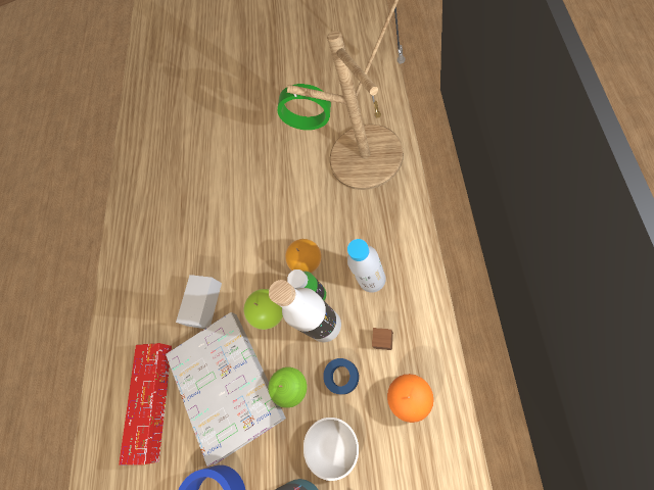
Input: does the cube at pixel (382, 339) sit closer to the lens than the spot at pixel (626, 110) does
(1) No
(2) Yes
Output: (2) Yes
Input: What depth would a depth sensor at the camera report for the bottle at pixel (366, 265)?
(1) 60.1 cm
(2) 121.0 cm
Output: (1) 60.1 cm
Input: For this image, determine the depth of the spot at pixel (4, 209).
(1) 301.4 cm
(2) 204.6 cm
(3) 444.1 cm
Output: (2) 204.6 cm
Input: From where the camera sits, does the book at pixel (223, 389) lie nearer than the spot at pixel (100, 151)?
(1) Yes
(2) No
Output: (1) Yes
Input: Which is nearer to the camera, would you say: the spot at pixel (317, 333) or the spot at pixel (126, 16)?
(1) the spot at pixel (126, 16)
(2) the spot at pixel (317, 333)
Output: (2) the spot at pixel (317, 333)
